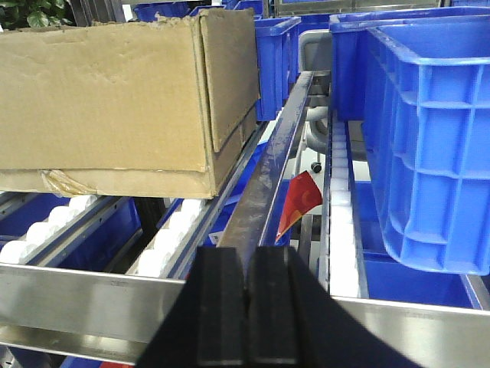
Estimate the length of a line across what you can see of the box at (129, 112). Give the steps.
Physical size ≈ 18.9 cm
Endpoints: (129, 23), (129, 195)
Size in pixels = 195 − 23 = 172 px
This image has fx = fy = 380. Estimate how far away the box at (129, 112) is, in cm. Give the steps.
Depth = focal length × physical size ÷ size in pixels = 380 × 18.9 ÷ 172 = 41.8 cm
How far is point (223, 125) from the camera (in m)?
0.435
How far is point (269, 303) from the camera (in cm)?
8.9
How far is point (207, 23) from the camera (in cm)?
37.8
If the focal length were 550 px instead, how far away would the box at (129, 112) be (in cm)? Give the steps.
Depth = focal length × physical size ÷ size in pixels = 550 × 18.9 ÷ 172 = 60.4 cm
